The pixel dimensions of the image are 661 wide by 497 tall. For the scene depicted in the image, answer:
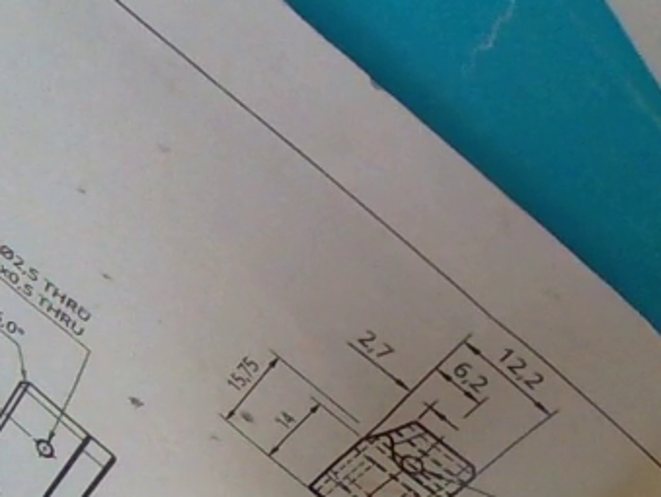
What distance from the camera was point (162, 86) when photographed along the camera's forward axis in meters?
0.084

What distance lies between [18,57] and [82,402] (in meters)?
0.046

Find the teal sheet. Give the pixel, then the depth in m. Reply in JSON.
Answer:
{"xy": [576, 92], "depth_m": 0.065}

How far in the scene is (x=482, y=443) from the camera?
84 millimetres

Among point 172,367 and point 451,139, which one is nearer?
point 451,139

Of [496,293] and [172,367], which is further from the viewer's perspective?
[172,367]

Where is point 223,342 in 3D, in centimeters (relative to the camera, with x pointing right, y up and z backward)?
(-1.3, -1.1, -9.4)

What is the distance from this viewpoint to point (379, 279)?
3.22 inches

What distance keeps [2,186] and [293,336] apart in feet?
0.134

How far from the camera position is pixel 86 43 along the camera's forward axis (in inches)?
3.39

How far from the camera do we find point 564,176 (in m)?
0.069

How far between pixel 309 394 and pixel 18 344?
0.143 ft

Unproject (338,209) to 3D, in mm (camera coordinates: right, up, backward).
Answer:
(1, 4, -80)

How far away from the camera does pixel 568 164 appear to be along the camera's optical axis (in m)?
0.068

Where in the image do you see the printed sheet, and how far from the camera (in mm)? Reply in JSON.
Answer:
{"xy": [188, 188], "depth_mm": 87}

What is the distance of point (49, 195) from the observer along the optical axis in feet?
0.317

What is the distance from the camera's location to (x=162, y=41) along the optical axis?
8.2 cm

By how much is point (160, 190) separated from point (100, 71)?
1.4 cm
